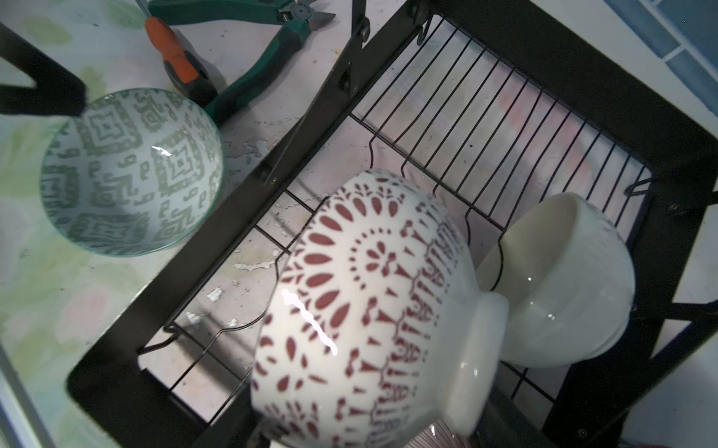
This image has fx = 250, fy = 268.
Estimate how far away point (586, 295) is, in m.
0.12
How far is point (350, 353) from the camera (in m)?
0.06
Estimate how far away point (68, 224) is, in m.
0.17
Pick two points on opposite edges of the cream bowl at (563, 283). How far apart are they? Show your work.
True size ≈ 10.3 cm
Opposite edges: (536, 205), (580, 361)
Size in pixels = √((580 - 536)² + (361 - 205)²) = 162 px
